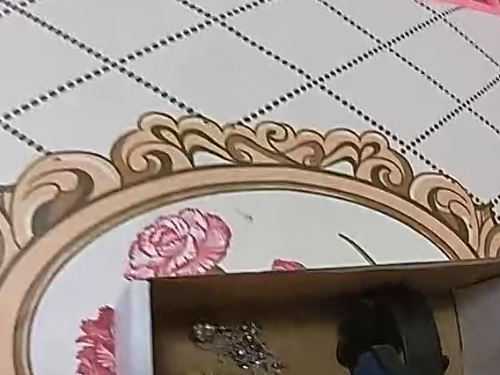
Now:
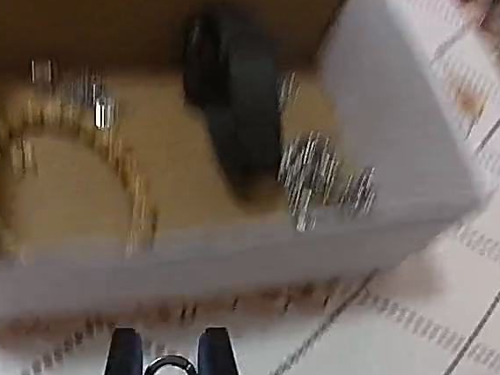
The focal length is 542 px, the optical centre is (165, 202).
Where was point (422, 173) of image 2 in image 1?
out of view
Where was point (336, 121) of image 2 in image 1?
[462, 362]
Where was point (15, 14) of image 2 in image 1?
[193, 300]
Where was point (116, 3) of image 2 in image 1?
[304, 292]
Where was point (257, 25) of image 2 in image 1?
[435, 328]
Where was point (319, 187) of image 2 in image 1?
out of view
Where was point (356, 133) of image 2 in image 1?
out of view
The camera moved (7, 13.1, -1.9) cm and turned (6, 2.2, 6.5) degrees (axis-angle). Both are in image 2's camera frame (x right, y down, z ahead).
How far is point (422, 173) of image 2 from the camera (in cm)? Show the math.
In image 1: out of view, so can't triangulate
Estimated depth ≈ 19.9 cm
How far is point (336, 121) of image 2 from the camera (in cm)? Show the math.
In image 1: (462, 362)
Lens distortion: too large to triangulate
Estimated depth ≈ 25.8 cm
